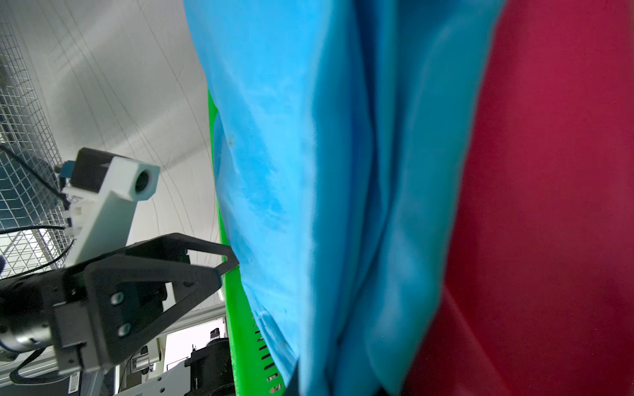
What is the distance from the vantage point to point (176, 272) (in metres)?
0.175

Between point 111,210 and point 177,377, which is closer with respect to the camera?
point 111,210

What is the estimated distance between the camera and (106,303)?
136 millimetres

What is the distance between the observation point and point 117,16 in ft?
1.144

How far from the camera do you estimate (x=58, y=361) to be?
0.130m

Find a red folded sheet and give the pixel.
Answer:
(549, 205)

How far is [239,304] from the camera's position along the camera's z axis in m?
0.219

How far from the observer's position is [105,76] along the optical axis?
37.8cm

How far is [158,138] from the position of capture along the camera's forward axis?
45.7 cm

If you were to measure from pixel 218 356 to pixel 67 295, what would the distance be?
0.343 metres

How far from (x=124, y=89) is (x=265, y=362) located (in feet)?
1.570

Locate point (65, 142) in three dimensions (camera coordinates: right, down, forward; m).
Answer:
(-0.458, -0.088, 0.399)

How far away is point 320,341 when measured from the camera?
0.071 meters

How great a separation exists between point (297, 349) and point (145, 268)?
0.395 ft

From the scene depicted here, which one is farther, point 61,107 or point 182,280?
point 61,107

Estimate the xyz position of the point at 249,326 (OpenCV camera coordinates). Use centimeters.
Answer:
(-6.8, 11.9, 21.6)

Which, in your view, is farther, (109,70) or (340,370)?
(109,70)

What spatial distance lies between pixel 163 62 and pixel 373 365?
52.2cm
